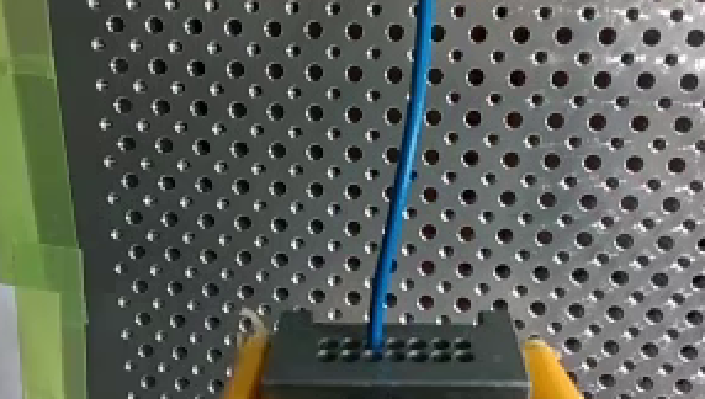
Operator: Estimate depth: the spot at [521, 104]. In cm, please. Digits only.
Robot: 36.6
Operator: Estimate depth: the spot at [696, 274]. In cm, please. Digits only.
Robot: 37.4
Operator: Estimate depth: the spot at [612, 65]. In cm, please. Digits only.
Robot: 35.6
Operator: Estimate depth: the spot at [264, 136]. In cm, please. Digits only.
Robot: 38.9
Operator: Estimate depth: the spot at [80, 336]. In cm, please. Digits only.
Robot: 43.4
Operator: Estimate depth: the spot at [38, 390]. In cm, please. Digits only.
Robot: 44.8
